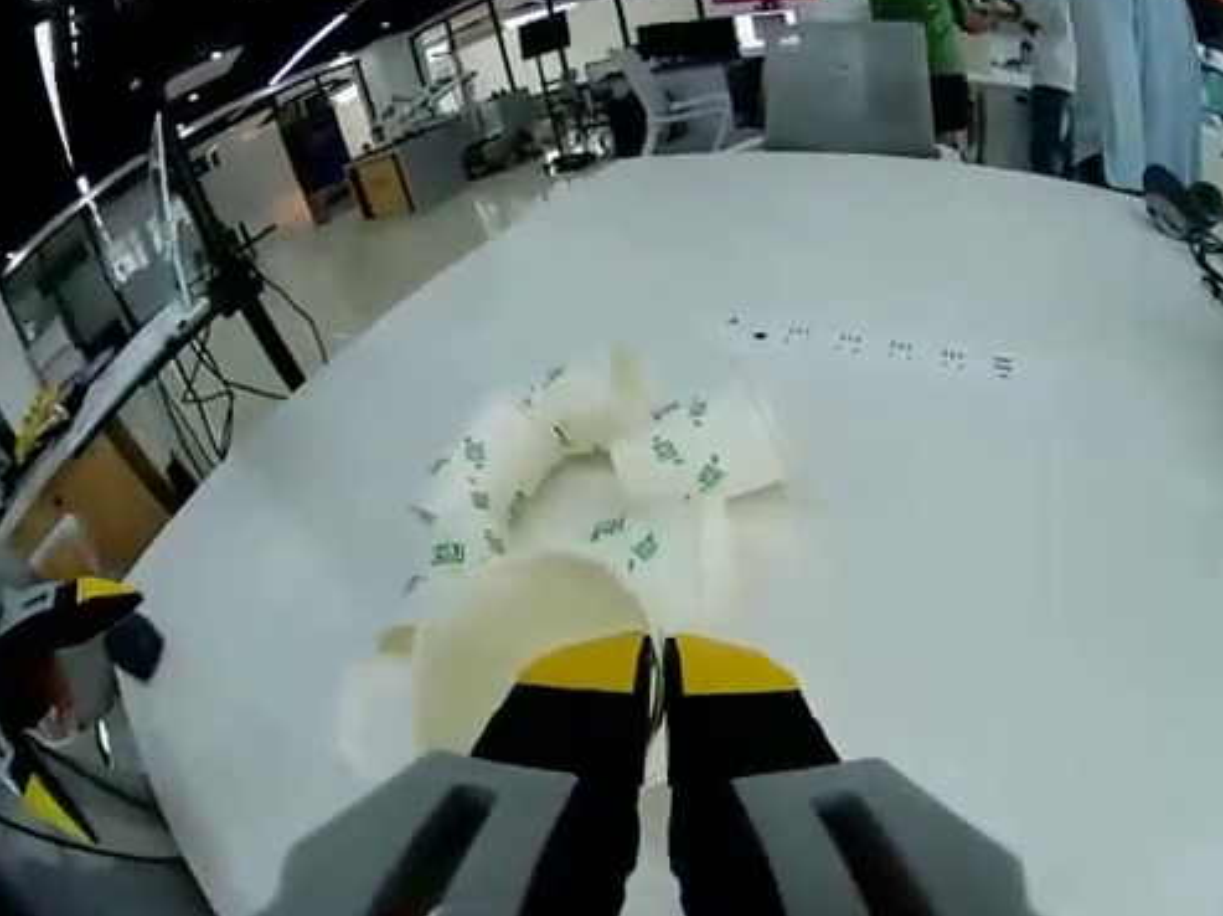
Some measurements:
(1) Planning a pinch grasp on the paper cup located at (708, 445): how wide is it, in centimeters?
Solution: 4.9 cm
